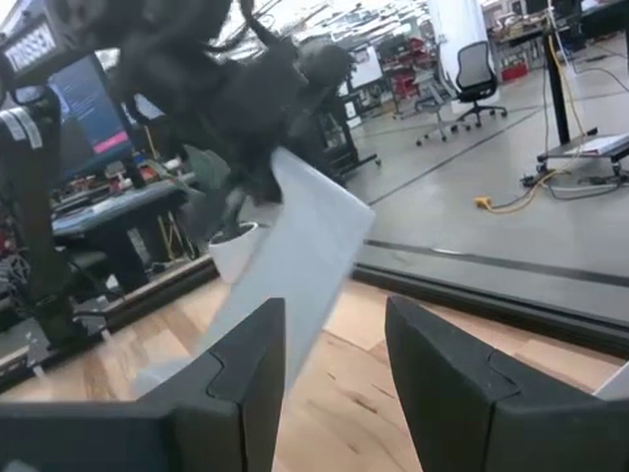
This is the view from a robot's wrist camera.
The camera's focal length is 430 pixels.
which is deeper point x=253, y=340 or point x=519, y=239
point x=519, y=239
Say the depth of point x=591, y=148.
293.7 cm
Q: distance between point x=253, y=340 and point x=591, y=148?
347.2 cm
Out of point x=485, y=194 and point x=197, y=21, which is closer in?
point x=197, y=21
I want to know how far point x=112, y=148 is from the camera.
102.9 cm
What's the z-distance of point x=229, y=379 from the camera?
6.4 cm
